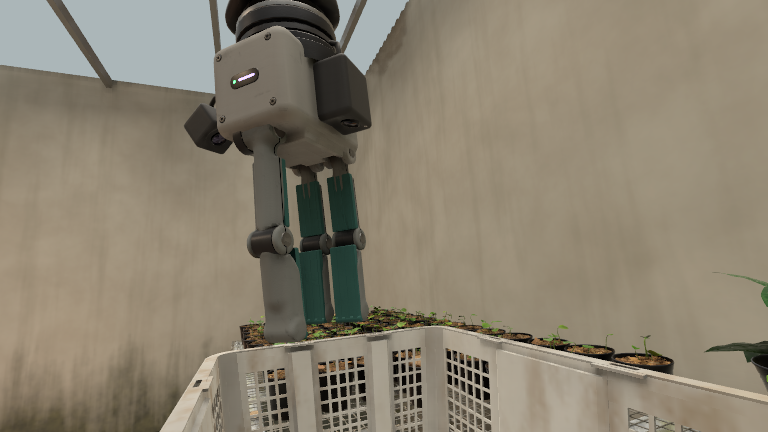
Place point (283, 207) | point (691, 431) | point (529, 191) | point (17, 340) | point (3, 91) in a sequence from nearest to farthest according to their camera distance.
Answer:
point (283, 207) → point (691, 431) → point (529, 191) → point (17, 340) → point (3, 91)

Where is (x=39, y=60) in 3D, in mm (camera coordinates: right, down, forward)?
(-2561, -1156, 2509)

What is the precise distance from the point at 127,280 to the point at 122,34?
174.9 centimetres

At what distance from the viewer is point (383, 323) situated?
1370 mm

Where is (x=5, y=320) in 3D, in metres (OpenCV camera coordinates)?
(-2.537, 0.700, 2.262)

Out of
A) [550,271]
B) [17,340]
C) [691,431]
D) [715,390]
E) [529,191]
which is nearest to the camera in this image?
[715,390]

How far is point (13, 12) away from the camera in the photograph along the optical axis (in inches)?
81.58

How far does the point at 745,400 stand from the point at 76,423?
3384mm

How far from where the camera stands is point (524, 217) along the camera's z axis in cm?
124.8

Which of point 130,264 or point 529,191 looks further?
point 130,264

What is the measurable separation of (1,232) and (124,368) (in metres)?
1.257

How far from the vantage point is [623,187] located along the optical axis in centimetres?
92.4

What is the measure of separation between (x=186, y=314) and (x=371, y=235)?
1.583m

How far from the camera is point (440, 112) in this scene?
1789 mm

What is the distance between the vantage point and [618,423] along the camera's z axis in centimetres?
29.1

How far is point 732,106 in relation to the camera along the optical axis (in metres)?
0.720

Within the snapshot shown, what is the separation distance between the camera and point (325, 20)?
0.219 metres

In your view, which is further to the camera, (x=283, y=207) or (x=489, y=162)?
(x=489, y=162)

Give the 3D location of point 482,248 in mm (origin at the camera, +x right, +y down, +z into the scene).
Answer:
(427, 141, 1464)

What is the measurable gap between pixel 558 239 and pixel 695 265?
1.203 feet

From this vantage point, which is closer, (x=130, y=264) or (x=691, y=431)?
(x=691, y=431)

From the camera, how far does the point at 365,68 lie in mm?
2822

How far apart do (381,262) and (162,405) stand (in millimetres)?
1934
